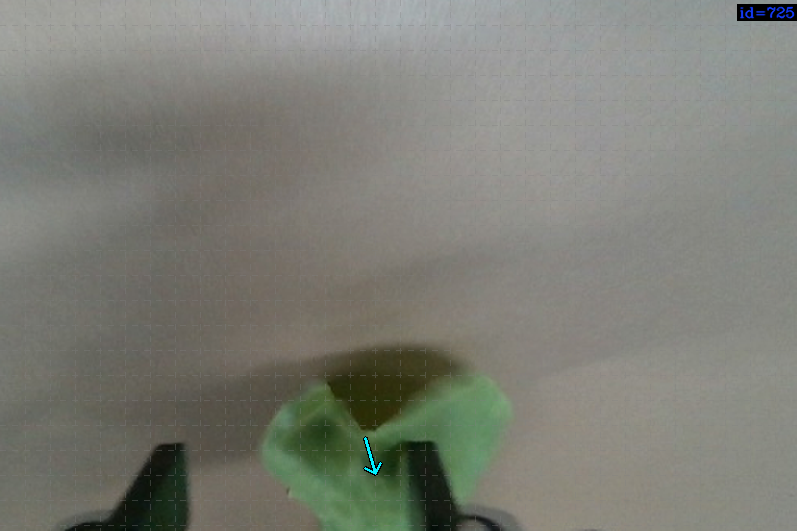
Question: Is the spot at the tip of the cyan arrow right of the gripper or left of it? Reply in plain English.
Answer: Relative to the gripper, the spot at the tip of the cyan arrow is on the right.

